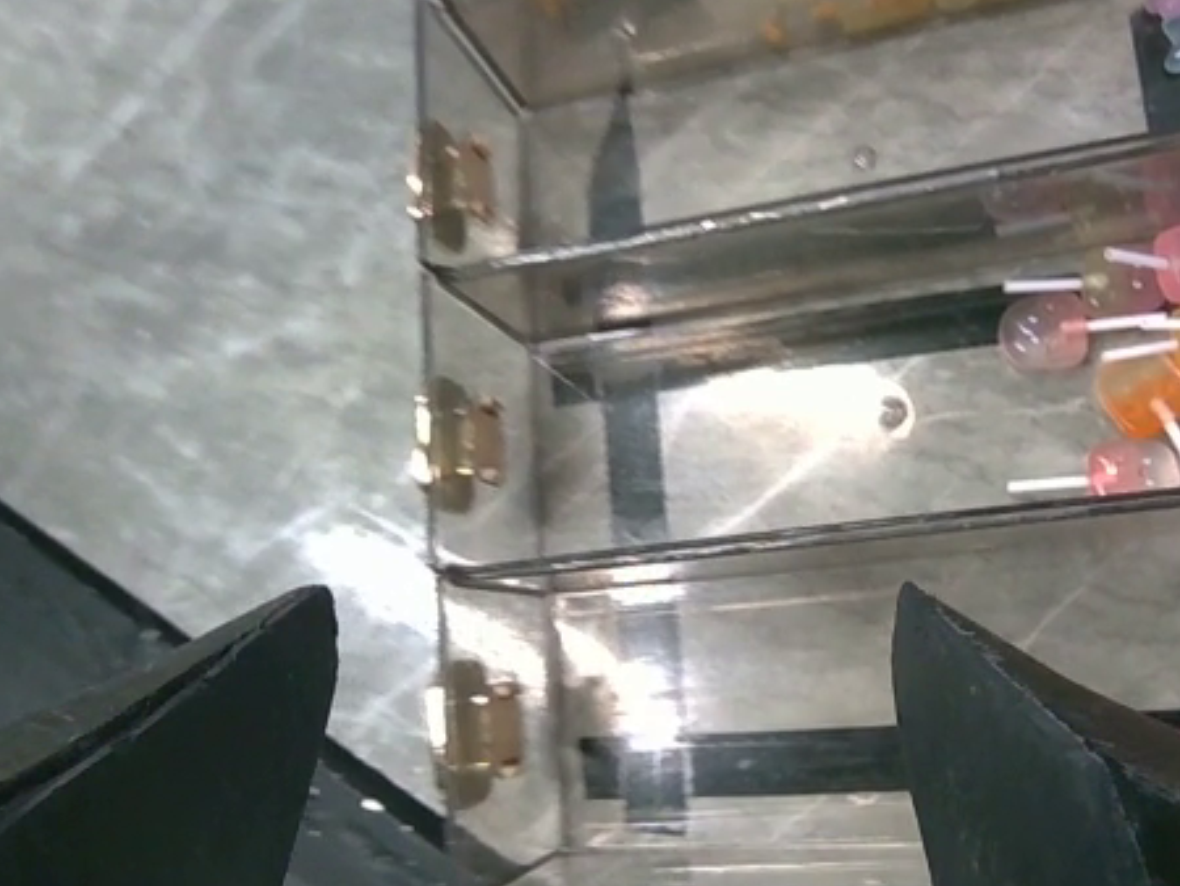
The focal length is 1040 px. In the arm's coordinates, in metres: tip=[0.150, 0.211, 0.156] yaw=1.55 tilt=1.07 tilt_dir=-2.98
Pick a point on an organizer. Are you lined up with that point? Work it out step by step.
Organizer: pixel (913, 24)
Spot straight below the gripper: (798, 641)
Offset right in the picture ≈ 0.038 m
Offset up in the picture ≈ 0.183 m
Picture right, in the arm's axes = (cos(yaw), sin(yaw)) = (cos(1.55), sin(1.55)) = (0.021, 1.000)
Picture up, in the arm's axes = (-sin(yaw), cos(yaw)) = (-1.000, 0.021)
Move = offset right × picture right + offset up × picture up = 0.038 × (0.021, 1.000) + 0.183 × (-1.000, 0.021) = (-0.182, 0.042) m
Target = tip + move = (0.150, 0.211) + (-0.182, 0.042) = (-0.032, 0.253) m
Length of the move = √((-0.182)² + 0.042²) = 0.187 m
Lined up (within 0.02 m)? 0.187 ≥ 0.02, so no
